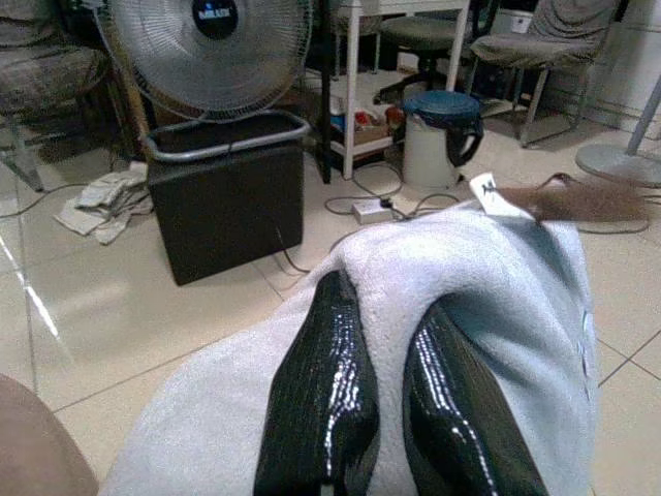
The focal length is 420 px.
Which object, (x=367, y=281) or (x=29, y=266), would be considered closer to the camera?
(x=367, y=281)

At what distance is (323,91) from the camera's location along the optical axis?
53.16 inches

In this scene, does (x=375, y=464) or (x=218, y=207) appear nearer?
(x=375, y=464)

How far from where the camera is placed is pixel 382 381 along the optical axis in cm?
6.8

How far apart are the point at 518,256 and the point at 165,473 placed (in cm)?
11.0

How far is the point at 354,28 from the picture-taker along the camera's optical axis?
1.262m

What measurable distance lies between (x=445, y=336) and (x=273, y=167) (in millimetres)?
992

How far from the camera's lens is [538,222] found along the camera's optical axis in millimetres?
142

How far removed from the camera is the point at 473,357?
0.067 metres

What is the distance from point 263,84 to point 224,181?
9.83 inches

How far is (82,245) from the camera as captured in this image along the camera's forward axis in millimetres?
1189

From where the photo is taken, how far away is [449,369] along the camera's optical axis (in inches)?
2.49

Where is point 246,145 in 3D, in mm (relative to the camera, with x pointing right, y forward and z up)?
(-207, 991, 241)

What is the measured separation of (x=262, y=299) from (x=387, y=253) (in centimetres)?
97.4

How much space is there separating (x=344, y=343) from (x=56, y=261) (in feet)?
4.285

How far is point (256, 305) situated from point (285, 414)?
38.30 inches

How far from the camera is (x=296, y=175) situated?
3.525ft

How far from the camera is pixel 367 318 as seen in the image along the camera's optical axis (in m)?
0.072

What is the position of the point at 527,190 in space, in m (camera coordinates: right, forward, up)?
(0.067, 0.147, 0.020)

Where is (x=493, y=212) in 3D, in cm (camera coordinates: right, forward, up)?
(5.5, 14.6, 1.2)

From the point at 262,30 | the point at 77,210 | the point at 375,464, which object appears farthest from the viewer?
the point at 77,210

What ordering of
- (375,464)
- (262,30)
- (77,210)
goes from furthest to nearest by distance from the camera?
(77,210)
(262,30)
(375,464)
